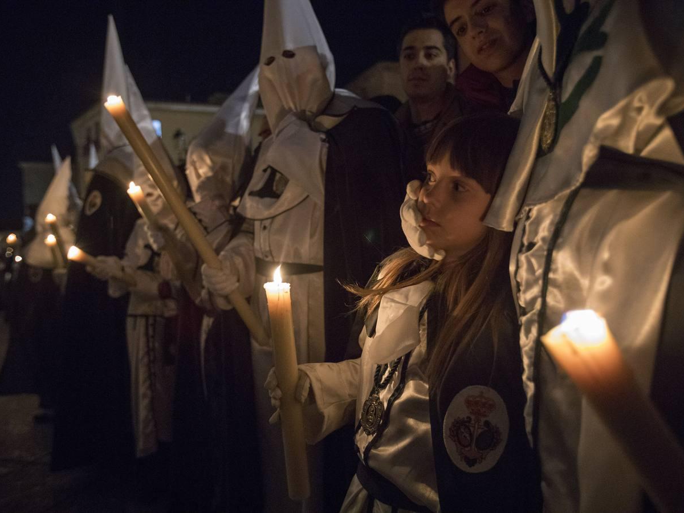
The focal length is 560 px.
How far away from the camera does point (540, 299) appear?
95cm

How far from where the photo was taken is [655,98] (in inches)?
27.3

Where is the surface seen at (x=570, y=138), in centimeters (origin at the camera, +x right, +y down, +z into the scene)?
(34, -17, 84)

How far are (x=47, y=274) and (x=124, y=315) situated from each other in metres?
2.71

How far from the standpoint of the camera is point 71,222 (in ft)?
19.3

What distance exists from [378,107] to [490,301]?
138 centimetres

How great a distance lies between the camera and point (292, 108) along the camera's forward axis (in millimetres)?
2618

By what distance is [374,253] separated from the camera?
2146 mm

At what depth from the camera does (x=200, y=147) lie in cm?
327

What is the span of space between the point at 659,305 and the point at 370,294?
772 mm

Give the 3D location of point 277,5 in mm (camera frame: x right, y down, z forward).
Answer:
(-295, -1142, 2564)

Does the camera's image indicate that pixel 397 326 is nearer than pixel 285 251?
Yes

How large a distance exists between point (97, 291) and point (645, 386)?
3.94 m

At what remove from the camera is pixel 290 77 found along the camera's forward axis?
256cm

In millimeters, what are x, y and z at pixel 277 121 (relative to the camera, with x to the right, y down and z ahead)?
(-311, -655, 2720)

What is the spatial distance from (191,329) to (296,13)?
1.84 m

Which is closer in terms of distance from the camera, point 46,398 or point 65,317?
point 65,317

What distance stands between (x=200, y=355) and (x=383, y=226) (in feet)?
5.18

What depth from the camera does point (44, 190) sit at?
31.1m

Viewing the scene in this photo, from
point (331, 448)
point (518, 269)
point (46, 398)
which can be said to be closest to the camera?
point (518, 269)

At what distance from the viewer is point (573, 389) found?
887 millimetres

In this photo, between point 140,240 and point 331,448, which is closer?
point 331,448

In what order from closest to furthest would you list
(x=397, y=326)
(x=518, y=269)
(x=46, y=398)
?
1. (x=518, y=269)
2. (x=397, y=326)
3. (x=46, y=398)
